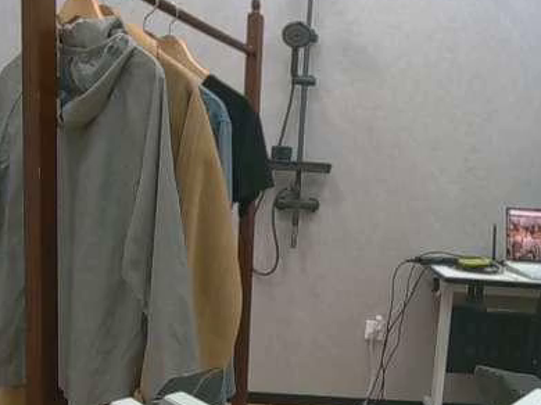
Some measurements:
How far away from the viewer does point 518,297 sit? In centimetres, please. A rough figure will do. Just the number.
196
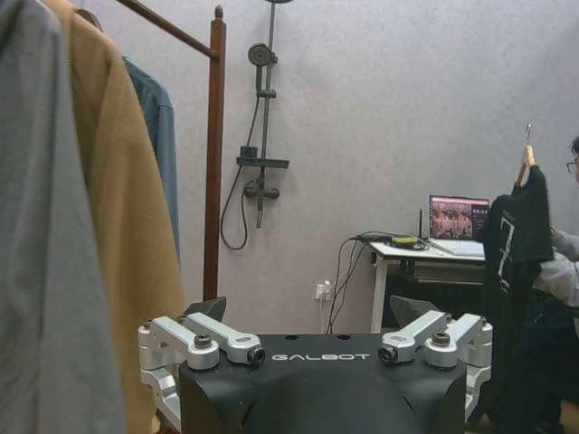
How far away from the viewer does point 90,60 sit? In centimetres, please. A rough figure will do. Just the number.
48
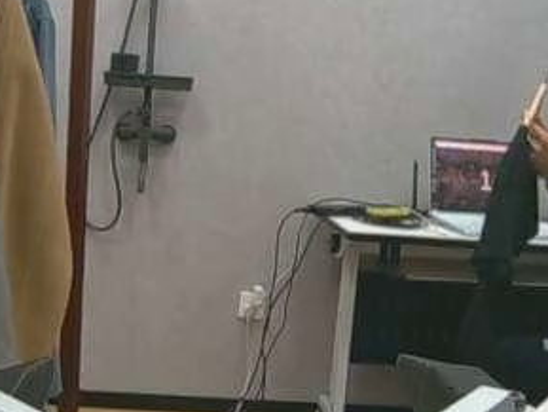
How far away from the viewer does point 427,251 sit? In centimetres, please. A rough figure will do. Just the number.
214
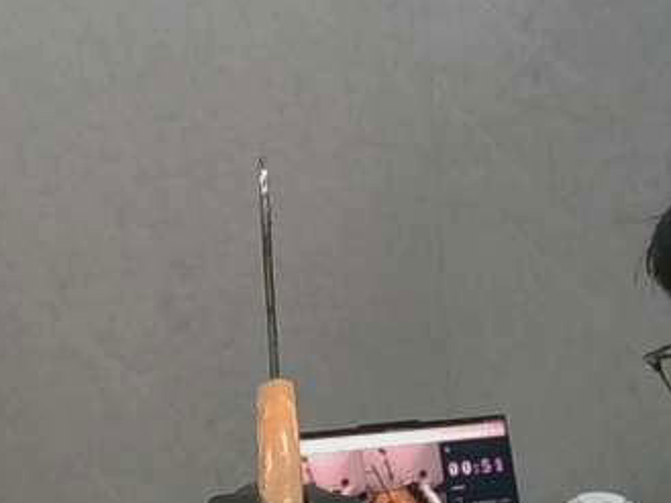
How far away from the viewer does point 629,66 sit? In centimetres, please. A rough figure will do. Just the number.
140
